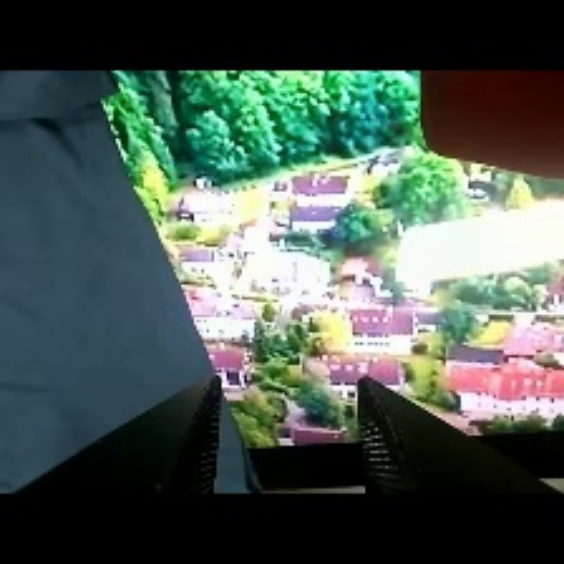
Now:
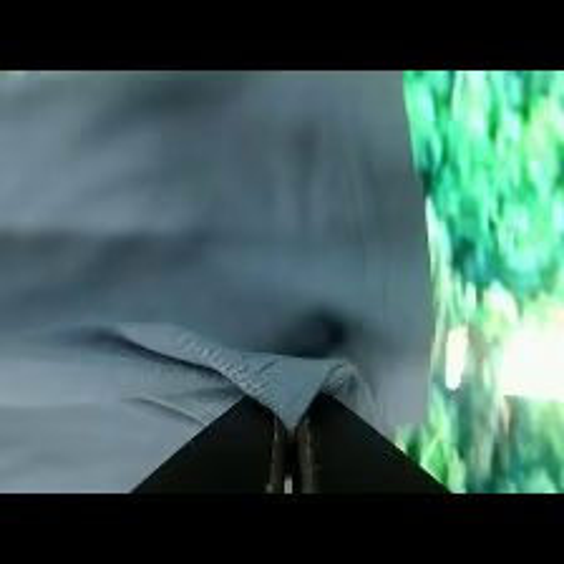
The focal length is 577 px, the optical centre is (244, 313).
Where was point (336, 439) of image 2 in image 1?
on the gripper
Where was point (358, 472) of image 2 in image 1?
on the gripper
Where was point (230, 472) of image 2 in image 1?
on the gripper
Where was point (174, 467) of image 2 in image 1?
on the gripper
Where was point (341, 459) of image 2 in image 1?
on the gripper
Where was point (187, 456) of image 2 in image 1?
on the gripper
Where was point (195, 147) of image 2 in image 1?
out of view
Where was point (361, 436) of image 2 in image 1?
on the gripper
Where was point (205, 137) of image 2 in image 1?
out of view
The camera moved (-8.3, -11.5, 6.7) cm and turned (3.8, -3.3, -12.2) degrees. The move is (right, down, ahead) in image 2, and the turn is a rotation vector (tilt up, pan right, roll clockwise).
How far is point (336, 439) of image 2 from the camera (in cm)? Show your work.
In image 1: it moves with the camera, so can't triangulate
Depth ≈ 12.5 cm
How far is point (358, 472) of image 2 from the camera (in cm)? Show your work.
In image 1: it moves with the camera, so can't triangulate
Depth ≈ 11.1 cm
